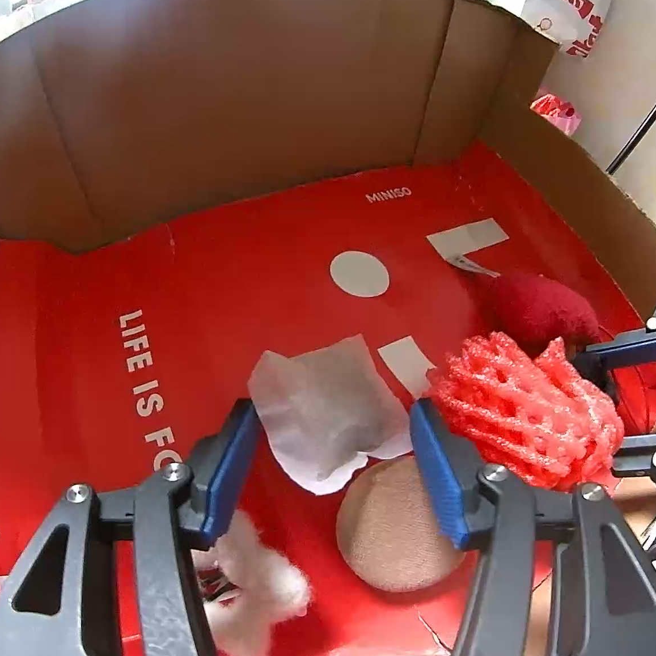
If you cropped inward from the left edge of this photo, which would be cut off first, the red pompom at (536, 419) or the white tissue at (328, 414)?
the white tissue
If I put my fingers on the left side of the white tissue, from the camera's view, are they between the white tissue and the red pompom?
no
